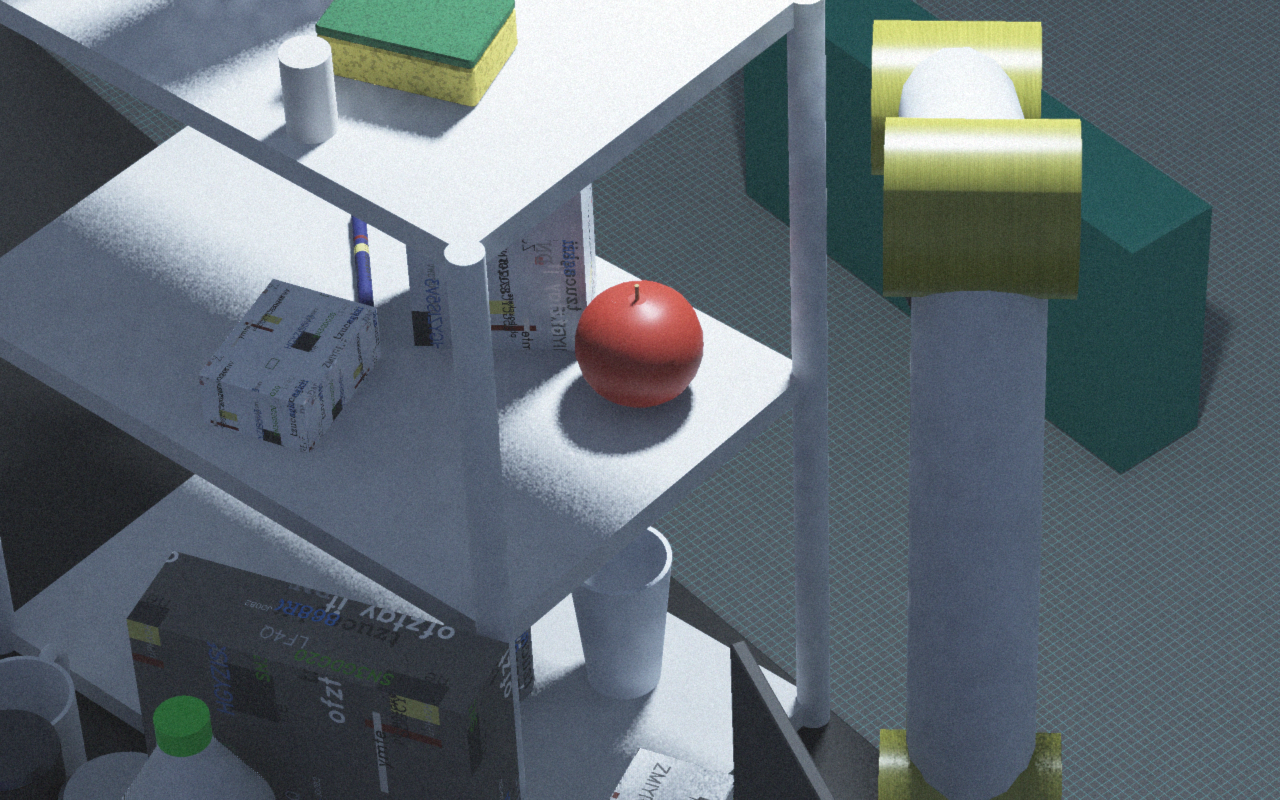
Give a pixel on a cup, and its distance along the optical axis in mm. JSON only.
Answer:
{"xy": [626, 618], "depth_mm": 2708}

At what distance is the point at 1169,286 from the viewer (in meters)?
4.078

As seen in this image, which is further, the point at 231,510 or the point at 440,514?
the point at 231,510

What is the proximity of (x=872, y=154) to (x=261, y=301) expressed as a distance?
1.233 feet

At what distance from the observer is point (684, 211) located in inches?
177.40

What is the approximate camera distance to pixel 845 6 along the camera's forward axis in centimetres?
428.8

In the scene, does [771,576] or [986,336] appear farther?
[771,576]

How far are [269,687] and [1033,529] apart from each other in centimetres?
42.5

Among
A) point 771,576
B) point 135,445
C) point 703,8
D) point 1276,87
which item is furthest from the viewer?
point 1276,87

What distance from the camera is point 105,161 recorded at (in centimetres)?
320.5

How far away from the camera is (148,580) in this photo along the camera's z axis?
9.381 feet

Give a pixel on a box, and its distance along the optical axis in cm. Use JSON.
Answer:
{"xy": [290, 365], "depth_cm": 253.8}

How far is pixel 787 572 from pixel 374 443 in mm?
1604

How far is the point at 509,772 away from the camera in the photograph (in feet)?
8.081

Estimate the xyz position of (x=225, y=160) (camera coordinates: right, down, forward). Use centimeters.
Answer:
(-25.6, -14.8, 273.9)

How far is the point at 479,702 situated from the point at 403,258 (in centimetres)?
37.6

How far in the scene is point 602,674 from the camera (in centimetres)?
275.4

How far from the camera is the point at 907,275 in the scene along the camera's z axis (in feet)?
7.464

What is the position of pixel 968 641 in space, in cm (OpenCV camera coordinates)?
(17.6, 12.9, 238.1)
